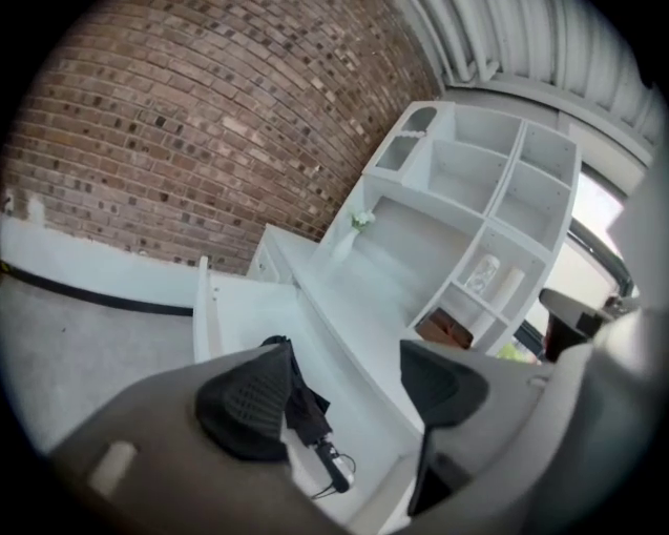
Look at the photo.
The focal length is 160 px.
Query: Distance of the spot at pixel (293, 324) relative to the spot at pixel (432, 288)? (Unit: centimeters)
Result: 72.1 cm.
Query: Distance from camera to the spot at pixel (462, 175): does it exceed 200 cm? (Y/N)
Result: N.
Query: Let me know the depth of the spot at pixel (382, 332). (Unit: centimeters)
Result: 43.2 cm.
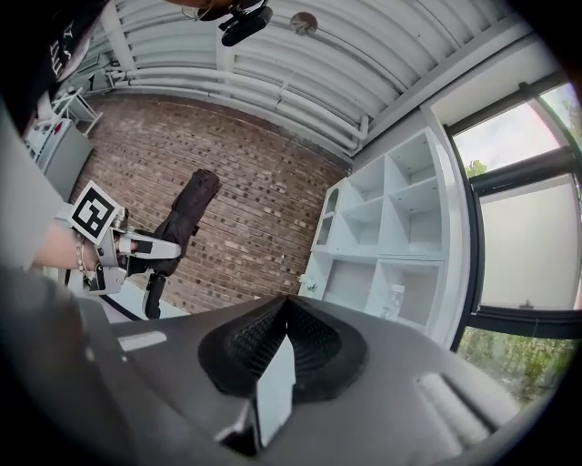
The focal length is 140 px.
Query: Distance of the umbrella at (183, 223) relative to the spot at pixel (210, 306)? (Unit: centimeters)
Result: 111.2 cm.
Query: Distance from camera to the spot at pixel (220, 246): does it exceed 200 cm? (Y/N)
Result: N.
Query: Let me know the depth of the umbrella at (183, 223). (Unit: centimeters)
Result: 22.1 cm.
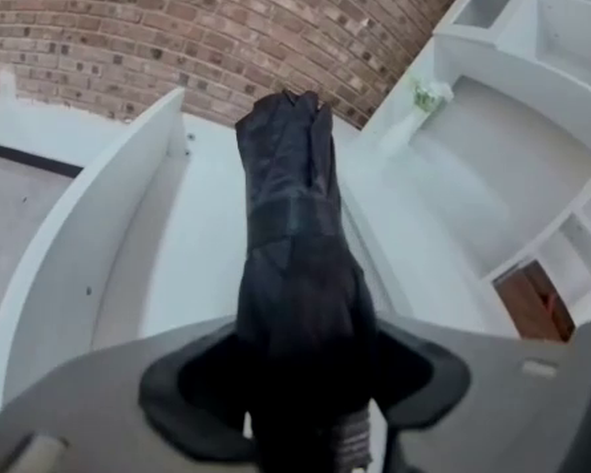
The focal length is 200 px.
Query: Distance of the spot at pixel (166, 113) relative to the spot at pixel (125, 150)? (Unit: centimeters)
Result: 11.6 cm.
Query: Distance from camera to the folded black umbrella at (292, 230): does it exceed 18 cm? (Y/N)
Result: N.
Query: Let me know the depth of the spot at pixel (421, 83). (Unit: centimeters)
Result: 41.1 cm.
